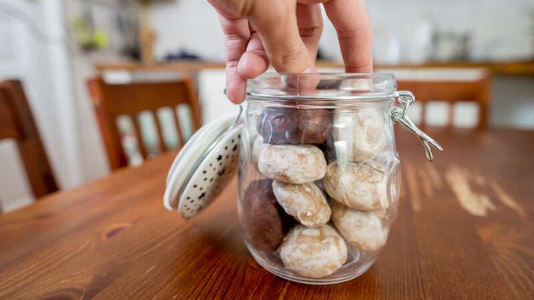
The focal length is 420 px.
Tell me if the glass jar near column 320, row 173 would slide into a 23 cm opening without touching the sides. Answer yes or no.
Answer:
Yes
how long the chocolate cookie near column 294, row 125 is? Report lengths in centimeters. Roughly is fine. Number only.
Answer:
5
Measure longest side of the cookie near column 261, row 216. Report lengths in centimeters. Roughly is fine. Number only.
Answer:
5
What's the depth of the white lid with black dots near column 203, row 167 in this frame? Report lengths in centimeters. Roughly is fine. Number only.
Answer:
30
